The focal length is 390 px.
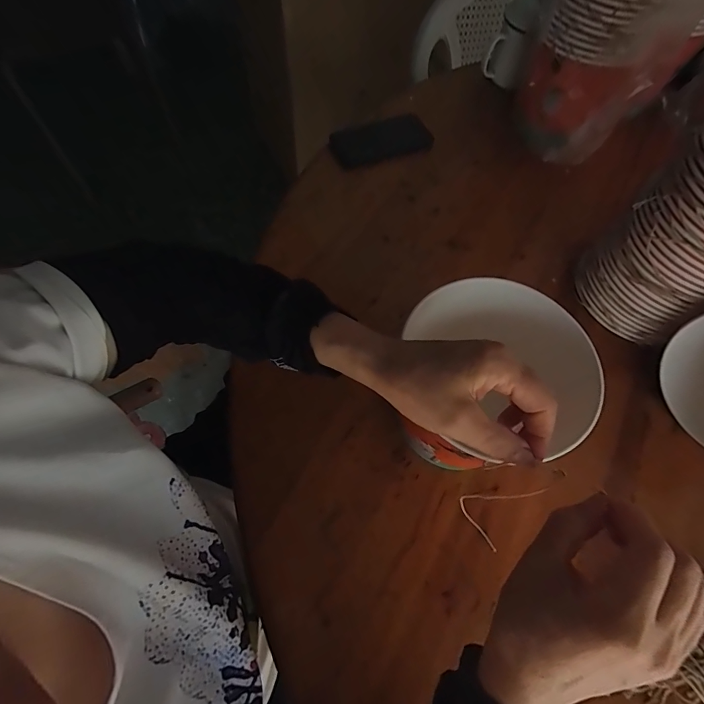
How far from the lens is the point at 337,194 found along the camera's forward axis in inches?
22.28

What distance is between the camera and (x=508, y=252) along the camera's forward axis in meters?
0.534

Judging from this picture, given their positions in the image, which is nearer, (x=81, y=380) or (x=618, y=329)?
(x=81, y=380)

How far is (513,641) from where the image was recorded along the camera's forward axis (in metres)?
0.210

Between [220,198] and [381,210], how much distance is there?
53.23 inches

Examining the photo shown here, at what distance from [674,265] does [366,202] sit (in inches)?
14.78

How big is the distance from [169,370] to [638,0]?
1263 mm

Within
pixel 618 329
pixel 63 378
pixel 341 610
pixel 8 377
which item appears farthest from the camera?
pixel 618 329

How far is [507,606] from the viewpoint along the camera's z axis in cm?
22.0

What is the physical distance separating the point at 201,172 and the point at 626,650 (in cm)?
175.4

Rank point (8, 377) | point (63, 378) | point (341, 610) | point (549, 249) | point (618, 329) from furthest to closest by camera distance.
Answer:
1. point (549, 249)
2. point (618, 329)
3. point (341, 610)
4. point (63, 378)
5. point (8, 377)

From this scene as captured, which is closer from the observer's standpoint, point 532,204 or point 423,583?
point 423,583

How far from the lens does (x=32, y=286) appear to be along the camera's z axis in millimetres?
252

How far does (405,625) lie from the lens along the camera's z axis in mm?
340

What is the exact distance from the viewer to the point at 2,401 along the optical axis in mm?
205

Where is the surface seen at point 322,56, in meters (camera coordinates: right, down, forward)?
(-0.101, -1.014, 1.323)

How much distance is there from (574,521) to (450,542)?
0.589 ft

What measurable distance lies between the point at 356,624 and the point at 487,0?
1.312 meters

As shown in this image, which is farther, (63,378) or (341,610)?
(341,610)

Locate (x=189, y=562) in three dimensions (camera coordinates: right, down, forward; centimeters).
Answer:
(-11.5, 15.0, 27.4)

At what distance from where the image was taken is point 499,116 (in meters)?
0.673

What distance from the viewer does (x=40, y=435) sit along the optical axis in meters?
0.216

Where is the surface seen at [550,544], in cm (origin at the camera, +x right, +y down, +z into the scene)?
(11.4, 11.1, 22.2)
